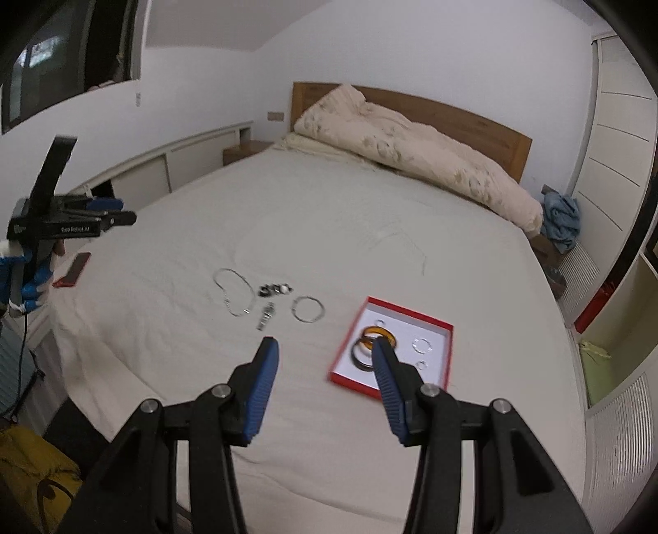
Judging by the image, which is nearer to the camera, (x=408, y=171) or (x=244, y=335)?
(x=244, y=335)

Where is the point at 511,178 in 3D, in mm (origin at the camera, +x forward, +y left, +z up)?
(1198, -1192, 626)

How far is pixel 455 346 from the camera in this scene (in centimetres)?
49.3

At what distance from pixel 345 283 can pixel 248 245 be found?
303 mm

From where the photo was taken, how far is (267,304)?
0.544 metres

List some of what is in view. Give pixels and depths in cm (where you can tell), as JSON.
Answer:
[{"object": "silver chain necklace", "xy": [232, 294]}, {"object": "white floor", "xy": [436, 357], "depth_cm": 46.5}]

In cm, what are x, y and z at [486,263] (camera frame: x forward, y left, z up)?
(76.1, -57.0, 4.7)

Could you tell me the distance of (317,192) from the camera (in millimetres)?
1038

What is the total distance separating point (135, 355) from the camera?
395mm

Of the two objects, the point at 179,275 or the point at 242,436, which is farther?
the point at 179,275

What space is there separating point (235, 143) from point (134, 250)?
169.5 centimetres

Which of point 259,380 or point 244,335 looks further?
point 244,335

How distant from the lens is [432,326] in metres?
0.508

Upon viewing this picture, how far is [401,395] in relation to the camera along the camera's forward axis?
0.077 m

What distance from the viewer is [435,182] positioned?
1.255 meters

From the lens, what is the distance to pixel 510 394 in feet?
1.286

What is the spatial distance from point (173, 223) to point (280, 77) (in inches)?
66.51

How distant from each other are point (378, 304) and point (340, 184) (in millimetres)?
773
